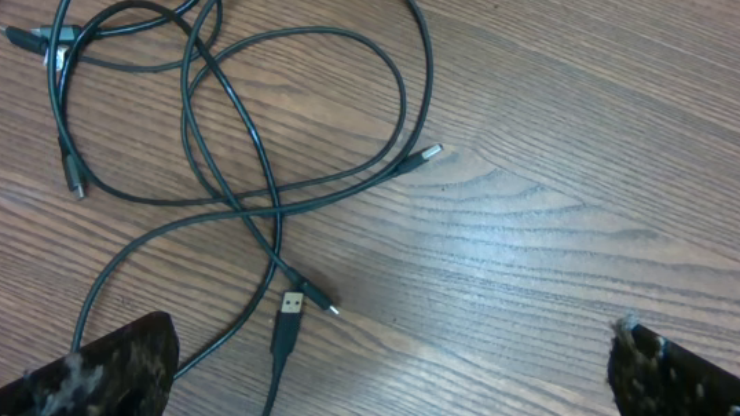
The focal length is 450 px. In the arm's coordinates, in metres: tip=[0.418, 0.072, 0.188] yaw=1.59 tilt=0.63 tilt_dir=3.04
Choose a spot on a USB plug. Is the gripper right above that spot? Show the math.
USB plug: pixel (290, 306)
Going straight down, the gripper lands at: (371, 286)
Offset right in the image ≈ -0.048 m
Offset up in the image ≈ -0.011 m
Image right, in the arm's axes = (cos(yaw), sin(yaw)) = (cos(1.59), sin(1.59)) = (-0.019, 1.000)
Image up, in the arm's axes = (-sin(yaw), cos(yaw)) = (-1.000, -0.019)
Move = offset right × image right + offset up × image up = -0.048 × (-0.019, 1.000) + (-0.011) × (-1.000, -0.019) = (0.012, -0.048) m
Goal = tip + move = (0.418, 0.072) + (0.012, -0.048) = (0.430, 0.024) m
Length of the move = √(0.012² + (-0.048)²) = 0.049 m
Lined up (within 0.02 m)? 0.049 ≥ 0.02, so no
